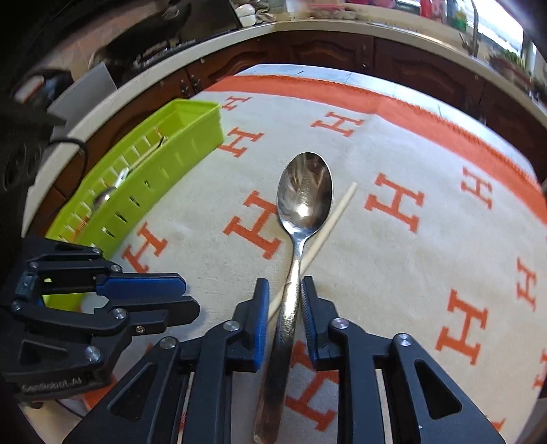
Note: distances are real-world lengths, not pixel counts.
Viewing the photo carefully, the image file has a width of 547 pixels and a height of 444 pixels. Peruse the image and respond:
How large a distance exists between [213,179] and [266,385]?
0.572ft

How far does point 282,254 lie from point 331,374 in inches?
3.33

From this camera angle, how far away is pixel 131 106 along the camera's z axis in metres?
0.30

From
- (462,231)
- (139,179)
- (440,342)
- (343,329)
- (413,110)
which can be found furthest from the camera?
(413,110)

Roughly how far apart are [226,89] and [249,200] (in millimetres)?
291

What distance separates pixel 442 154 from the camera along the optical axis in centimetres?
17.2

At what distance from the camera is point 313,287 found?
0.367 feet

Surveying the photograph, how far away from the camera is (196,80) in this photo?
407mm

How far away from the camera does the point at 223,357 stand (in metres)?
0.06

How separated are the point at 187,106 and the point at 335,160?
0.20 meters

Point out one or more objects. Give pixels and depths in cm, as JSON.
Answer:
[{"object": "metal spoon", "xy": [304, 198], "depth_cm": 14.6}, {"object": "pale chopstick", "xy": [337, 212], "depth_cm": 15.2}]

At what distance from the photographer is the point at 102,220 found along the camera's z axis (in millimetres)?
137

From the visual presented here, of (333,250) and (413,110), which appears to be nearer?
(333,250)

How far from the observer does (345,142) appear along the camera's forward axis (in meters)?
0.19

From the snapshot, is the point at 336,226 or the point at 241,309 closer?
the point at 241,309

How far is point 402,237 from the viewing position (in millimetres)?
136

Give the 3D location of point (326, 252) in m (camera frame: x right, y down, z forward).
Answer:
(0.029, 0.012, 0.139)

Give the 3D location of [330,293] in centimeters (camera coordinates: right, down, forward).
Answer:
(3.0, 3.7, 12.5)
